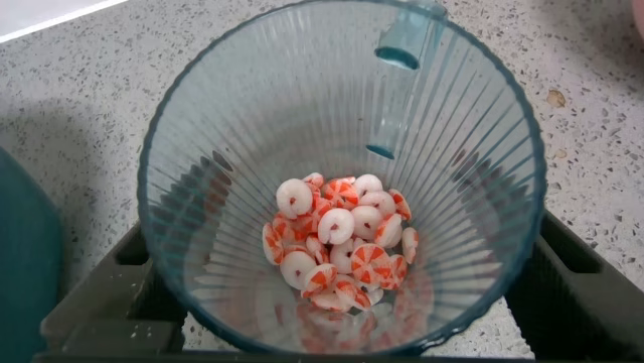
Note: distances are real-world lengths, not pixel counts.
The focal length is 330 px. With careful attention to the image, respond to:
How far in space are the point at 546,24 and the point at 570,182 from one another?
0.103m

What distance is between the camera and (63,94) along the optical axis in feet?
0.741

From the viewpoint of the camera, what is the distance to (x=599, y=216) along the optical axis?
155 millimetres

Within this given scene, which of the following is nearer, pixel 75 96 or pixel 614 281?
pixel 614 281

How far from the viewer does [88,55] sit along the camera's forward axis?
23.2cm

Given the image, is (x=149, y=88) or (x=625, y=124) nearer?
(x=625, y=124)

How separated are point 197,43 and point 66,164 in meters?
0.114

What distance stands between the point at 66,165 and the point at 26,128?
0.160 ft

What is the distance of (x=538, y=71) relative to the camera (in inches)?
7.33

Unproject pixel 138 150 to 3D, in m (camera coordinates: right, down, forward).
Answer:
(-0.110, -0.018, 0.201)

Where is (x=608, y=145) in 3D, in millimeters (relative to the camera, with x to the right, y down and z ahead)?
(151, -18, 166)

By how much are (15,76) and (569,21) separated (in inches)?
14.90

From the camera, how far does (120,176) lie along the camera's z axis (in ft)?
0.643

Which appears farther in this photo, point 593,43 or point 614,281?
point 593,43

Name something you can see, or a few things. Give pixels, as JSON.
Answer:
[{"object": "cup", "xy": [342, 172]}]

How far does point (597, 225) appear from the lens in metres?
0.153

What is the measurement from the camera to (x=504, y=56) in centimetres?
19.2

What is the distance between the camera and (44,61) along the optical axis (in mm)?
238
